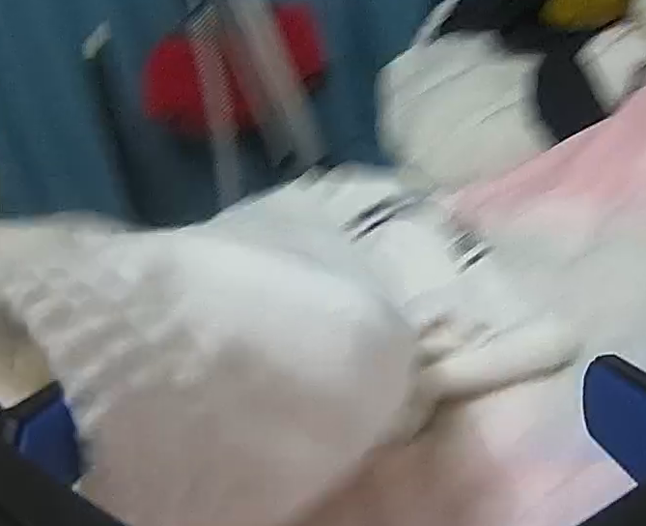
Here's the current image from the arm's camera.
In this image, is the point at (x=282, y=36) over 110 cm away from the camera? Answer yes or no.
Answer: yes
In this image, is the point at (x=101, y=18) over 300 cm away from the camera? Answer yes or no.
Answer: no
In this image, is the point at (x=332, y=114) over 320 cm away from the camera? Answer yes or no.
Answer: no
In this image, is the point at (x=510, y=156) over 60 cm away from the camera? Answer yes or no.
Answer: yes
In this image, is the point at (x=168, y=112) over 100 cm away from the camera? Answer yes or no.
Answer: yes
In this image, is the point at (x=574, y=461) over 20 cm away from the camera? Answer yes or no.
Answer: yes
